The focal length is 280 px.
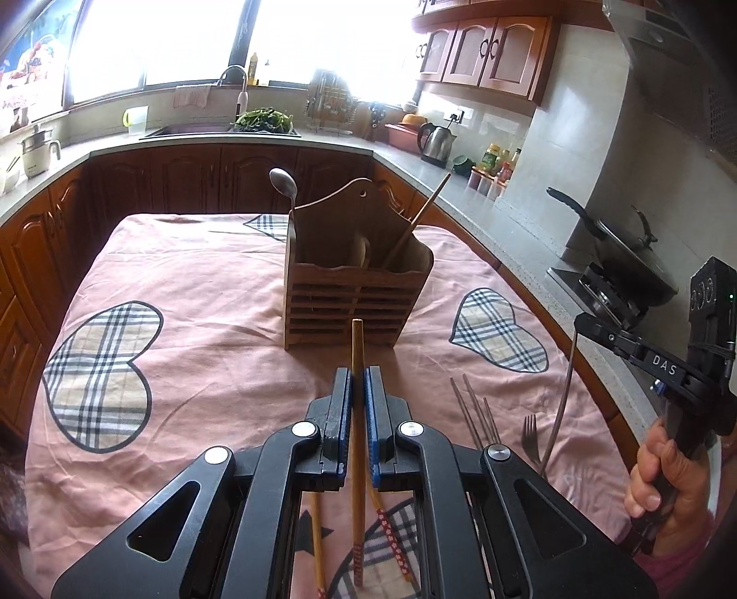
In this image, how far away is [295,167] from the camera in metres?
1.196

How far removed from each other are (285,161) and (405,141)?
2.492 ft

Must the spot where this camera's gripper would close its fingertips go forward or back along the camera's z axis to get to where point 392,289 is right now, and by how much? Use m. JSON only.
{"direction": "forward", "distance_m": 0.166}

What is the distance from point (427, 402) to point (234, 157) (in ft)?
4.074

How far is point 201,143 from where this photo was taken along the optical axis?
3.171 feet

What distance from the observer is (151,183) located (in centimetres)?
98.4

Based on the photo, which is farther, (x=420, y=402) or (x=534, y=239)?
(x=534, y=239)

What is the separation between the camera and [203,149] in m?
0.989

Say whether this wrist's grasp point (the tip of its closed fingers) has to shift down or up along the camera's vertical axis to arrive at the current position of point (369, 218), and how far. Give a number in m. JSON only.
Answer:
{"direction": "up", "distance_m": 0.127}

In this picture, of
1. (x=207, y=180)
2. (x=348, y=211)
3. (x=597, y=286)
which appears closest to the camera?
(x=348, y=211)

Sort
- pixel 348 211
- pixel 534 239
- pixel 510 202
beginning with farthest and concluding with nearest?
pixel 510 202, pixel 534 239, pixel 348 211

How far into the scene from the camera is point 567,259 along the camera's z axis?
712mm

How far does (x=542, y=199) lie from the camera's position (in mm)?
763

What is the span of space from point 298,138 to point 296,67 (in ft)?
2.725

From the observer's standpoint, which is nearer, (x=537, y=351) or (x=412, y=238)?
(x=412, y=238)

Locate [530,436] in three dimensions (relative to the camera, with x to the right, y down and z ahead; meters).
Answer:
(0.220, 0.168, 0.278)

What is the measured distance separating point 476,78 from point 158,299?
53.48 inches

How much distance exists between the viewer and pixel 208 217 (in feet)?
1.657

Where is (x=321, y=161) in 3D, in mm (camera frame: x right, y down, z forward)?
(-154, -660, 1209)

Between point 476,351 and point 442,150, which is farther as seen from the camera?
point 442,150

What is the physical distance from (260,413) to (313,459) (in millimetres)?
207

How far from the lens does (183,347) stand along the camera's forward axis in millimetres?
274

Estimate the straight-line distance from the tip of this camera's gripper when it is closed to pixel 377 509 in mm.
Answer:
161

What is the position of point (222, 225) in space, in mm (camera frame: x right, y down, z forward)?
(-255, -150, 495)

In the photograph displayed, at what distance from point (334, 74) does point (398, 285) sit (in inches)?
62.14

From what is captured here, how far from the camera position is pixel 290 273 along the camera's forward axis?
25.4 centimetres

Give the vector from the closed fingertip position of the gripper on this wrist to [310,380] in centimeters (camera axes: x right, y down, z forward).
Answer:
(-4.7, 4.8, 16.3)
